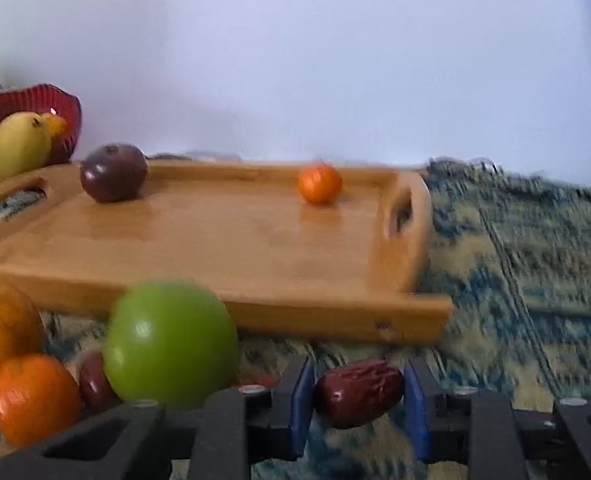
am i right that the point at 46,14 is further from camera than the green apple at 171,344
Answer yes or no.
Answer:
Yes
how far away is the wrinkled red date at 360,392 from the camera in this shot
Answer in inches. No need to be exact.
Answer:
~5 inches
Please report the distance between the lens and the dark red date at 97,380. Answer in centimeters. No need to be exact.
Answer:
~20 centimeters
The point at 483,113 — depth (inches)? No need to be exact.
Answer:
~24 inches
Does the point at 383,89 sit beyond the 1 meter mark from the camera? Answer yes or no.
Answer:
No
